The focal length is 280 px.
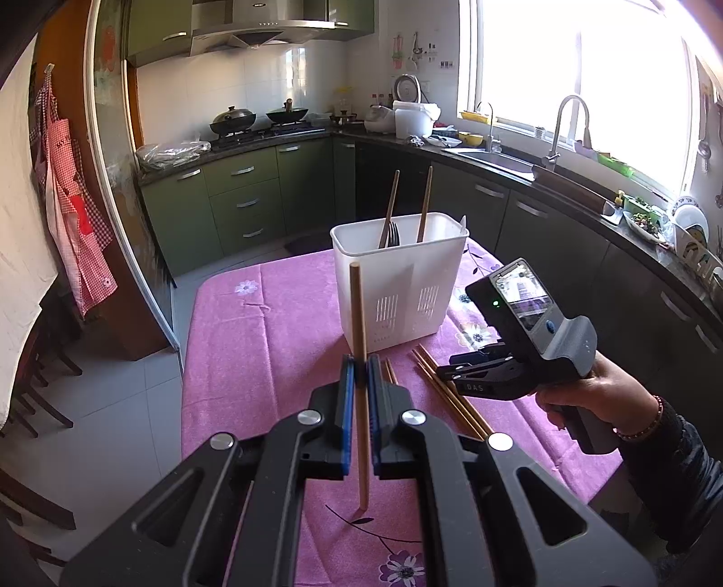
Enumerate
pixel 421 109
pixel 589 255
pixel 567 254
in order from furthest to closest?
1. pixel 421 109
2. pixel 567 254
3. pixel 589 255

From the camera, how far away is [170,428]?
2.921 ft

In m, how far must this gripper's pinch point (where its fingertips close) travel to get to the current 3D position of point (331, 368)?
0.220

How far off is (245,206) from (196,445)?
1.647m

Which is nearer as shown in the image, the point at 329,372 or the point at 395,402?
the point at 395,402

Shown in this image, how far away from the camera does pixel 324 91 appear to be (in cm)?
188.1

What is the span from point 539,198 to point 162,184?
181.5 cm

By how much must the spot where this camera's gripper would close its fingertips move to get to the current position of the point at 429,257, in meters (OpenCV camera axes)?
(0.072, -0.075, 0.146)

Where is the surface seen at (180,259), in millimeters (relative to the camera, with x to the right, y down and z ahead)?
(-1170, -242, 1543)

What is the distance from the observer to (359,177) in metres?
1.590

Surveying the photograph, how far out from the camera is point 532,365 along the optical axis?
0.184 m

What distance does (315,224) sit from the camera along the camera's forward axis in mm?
2005

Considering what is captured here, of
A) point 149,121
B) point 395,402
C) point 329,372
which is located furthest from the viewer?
point 149,121

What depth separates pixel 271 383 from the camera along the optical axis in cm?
32.1

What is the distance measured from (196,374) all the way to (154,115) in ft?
6.780

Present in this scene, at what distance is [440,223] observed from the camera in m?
0.321

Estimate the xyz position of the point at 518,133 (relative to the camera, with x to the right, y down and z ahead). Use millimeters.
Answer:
(861, -871, 1119)

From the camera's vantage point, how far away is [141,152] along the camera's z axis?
3.590ft

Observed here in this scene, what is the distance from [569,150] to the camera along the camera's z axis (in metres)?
0.918

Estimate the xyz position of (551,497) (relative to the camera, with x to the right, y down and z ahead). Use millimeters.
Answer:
(48, 50, 42)

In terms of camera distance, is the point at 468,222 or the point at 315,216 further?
the point at 315,216

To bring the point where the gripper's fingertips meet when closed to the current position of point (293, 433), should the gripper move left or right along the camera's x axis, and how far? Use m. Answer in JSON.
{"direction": "left", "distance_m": 0.019}

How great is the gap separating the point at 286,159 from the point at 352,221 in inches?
24.62

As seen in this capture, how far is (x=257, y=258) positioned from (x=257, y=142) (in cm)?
79.5

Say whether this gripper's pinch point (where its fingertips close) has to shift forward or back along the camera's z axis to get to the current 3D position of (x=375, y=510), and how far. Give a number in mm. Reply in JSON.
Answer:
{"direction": "forward", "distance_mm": 76}

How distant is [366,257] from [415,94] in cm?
167.2
